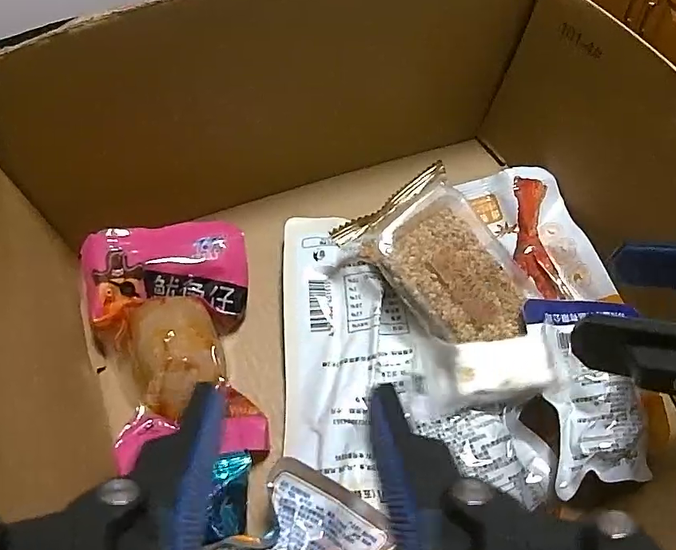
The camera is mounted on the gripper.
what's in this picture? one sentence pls A gripper is over an open cardboard box holding several sealed snack packets, including a pink one on the left and mostly white ones on the right.
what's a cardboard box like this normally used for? It's normally used for storing or shipping things.
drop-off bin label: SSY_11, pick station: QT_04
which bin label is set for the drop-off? The drop-off bin label is SSY_11.
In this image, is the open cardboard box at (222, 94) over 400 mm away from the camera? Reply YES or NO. NO.
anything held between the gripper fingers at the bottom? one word Nothing
